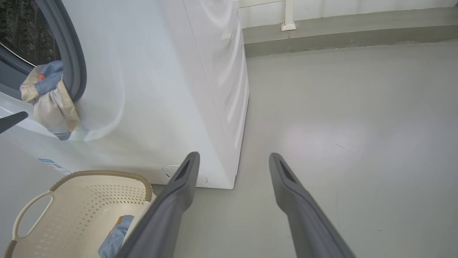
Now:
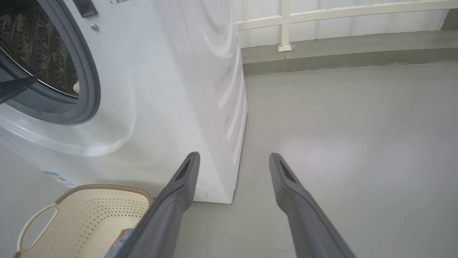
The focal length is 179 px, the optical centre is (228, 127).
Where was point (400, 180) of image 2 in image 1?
[410, 164]
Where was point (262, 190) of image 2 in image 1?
[265, 175]
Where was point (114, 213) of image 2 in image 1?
[113, 200]
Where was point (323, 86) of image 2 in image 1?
[330, 67]
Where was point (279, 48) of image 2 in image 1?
[283, 27]
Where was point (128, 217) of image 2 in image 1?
[128, 204]
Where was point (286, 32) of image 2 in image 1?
[290, 10]
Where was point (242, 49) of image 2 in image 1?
[243, 29]
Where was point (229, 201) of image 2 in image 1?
[231, 186]
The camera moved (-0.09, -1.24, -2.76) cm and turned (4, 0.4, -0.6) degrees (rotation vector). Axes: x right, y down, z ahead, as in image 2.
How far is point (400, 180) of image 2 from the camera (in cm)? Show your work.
In image 1: (410, 164)
Lens distortion: too large to triangulate
Depth ≈ 41.8 cm
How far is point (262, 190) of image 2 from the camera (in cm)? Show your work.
In image 1: (265, 175)
Lens distortion: small
Without the rotation = (265, 175) rotated by (-4, -0.4, 0.6) degrees = (264, 189)
Shift in x = 264 − 262 = 2 px, too small to triangulate
Depth ≈ 47.1 cm
